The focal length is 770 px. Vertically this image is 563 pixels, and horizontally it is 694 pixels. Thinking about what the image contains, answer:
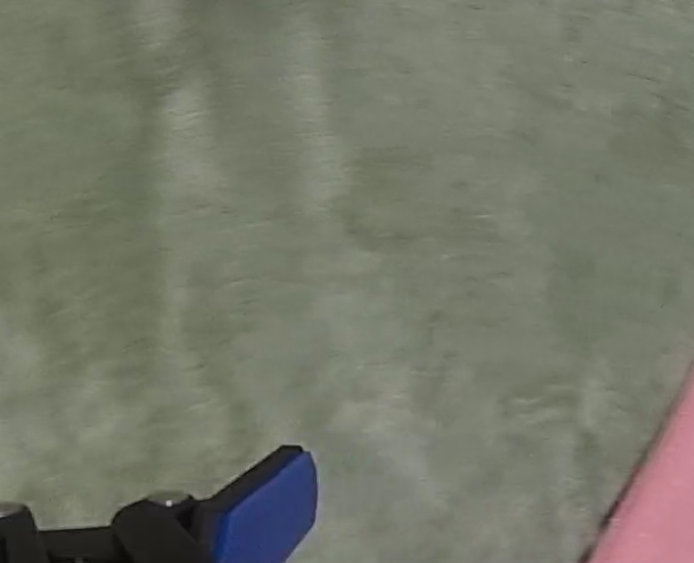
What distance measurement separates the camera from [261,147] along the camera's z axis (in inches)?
9.95

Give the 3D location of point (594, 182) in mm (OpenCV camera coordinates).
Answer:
(103, -42, 311)

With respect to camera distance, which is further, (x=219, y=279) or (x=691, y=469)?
(x=691, y=469)

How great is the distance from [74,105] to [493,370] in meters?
0.175

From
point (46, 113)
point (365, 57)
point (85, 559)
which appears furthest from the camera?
point (365, 57)

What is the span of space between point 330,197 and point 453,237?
0.164 ft

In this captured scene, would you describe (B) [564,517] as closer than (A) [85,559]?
No

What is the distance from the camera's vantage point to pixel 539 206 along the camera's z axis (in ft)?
0.977

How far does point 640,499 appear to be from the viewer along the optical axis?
0.298 meters

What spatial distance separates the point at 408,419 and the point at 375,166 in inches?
3.51

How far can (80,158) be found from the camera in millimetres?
227

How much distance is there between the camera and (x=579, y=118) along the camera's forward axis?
1.021 feet

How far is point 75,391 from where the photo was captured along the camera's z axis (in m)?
0.220

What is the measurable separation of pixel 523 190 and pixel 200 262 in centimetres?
13.1

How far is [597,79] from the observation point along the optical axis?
12.53 inches

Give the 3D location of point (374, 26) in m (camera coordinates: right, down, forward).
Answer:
(0.008, -0.094, 0.274)

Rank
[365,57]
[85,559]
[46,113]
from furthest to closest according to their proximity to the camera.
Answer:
[365,57] → [46,113] → [85,559]

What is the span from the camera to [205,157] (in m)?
0.244

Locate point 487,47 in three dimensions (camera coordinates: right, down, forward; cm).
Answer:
(5.4, -9.4, 29.4)

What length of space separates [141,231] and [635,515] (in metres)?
0.223

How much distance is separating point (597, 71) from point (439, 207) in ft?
0.356

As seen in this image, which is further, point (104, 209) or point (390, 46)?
point (390, 46)

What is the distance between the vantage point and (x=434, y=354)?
10.67 inches
